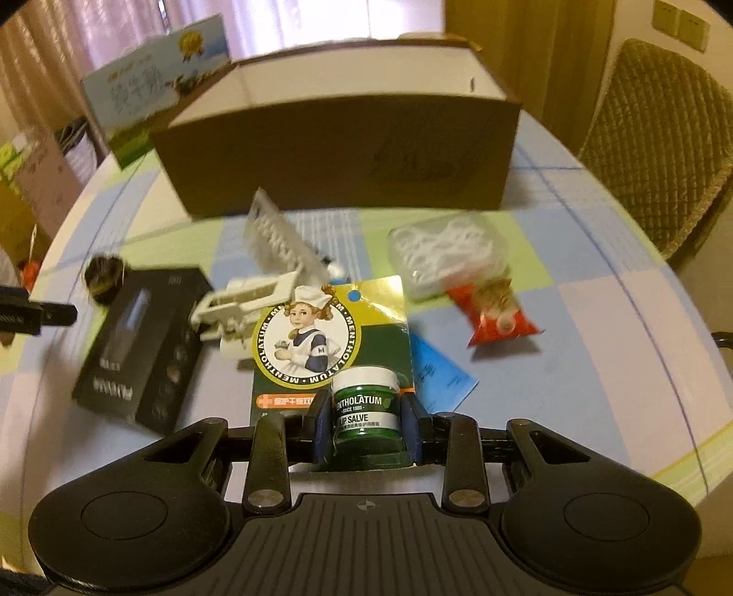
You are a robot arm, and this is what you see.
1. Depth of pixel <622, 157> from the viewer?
about 60.6cm
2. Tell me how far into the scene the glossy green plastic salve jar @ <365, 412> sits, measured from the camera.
about 13.0cm
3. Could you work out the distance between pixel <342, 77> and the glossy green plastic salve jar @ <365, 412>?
about 47.4cm
